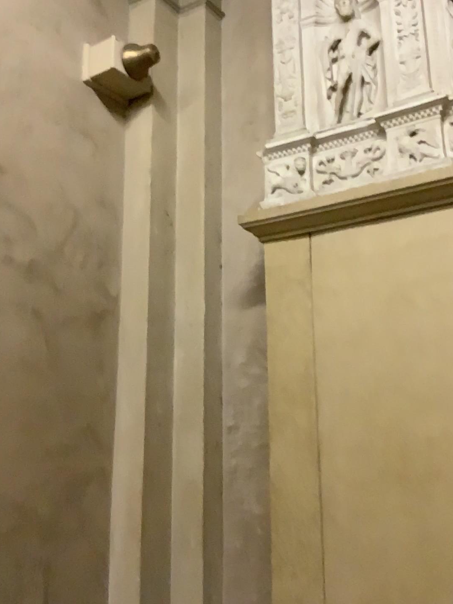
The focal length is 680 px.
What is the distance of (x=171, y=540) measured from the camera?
2948mm

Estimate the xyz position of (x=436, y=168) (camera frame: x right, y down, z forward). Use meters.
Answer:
(0.79, -0.50, 2.52)

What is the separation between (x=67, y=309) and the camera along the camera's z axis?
9.57ft

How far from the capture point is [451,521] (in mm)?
2314

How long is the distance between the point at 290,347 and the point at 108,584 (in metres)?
1.25

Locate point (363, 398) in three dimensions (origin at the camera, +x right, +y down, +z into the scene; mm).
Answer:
(518, 364, 2572)

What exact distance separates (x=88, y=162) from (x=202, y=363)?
108 cm

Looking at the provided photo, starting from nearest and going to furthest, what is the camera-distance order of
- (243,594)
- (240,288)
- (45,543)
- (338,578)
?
1. (338,578)
2. (45,543)
3. (243,594)
4. (240,288)

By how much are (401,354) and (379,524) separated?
61cm

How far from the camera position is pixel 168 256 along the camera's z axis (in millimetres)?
3215

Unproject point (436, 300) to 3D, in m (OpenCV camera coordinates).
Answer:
(0.77, 0.00, 2.48)

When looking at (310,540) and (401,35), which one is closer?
(310,540)

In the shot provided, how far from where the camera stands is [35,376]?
273cm

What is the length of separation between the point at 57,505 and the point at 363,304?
57.5 inches

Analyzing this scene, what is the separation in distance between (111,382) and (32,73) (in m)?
1.40

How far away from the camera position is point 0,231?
105 inches

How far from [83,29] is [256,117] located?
0.95m

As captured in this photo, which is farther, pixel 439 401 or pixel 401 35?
pixel 401 35

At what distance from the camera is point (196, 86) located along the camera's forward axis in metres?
3.45

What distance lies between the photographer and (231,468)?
3.09m

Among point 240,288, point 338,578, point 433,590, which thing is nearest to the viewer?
point 433,590

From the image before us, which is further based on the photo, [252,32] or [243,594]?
[252,32]

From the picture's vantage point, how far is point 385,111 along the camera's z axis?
9.06 ft
